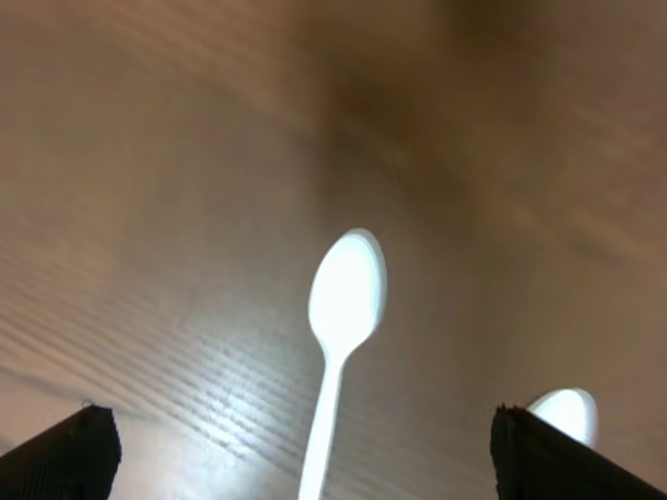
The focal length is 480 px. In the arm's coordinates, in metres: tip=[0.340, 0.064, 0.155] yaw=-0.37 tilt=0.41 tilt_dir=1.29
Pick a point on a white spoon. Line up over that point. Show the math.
White spoon: at (349, 285)
Going straight down, the gripper lands at: (309, 313)
Gap right in the picture ~ 0.021 m
Gap up in the picture ~ 0.015 m
Picture right, in the arm's axes = (cos(yaw), sin(yaw)) = (cos(-0.37), sin(-0.37)) = (0.932, -0.362)
Picture up, in the arm's axes = (-sin(yaw), cos(yaw)) = (0.362, 0.932)
Move = gap right * picture right + gap up * picture up = 0.021 * (0.932, -0.362) + 0.015 * (0.362, 0.932) = (0.025, 0.006) m
New position = tip + move = (0.340, 0.064) + (0.025, 0.006) = (0.365, 0.070) m
Distance to move = sqrt(0.025**2 + 0.006**2) = 0.026 m
Lined up before moving (within 0.02 m)? 0.026 >= 0.02, so no
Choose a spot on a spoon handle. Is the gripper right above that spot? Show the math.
Spoon handle: at (323, 423)
Going straight down, the gripper lands at: (309, 313)
Gap right in the picture ~ 0.009 m
Gap up in the picture ~ -0.061 m
Picture right, in the arm's axes = (cos(yaw), sin(yaw)) = (cos(-0.37), sin(-0.37)) = (0.932, -0.362)
Picture up, in the arm's axes = (-sin(yaw), cos(yaw)) = (0.362, 0.932)
Move = gap right * picture right + gap up * picture up = 0.009 * (0.932, -0.362) + (-0.061) * (0.362, 0.932) = (-0.014, -0.060) m
New position = tip + move = (0.340, 0.064) + (-0.014, -0.060) = (0.326, 0.004) m
Distance to move = sqrt((-0.014)**2 + (-0.060)**2) = 0.062 m
Lined up (within 0.02 m)? 0.062 >= 0.02, so no
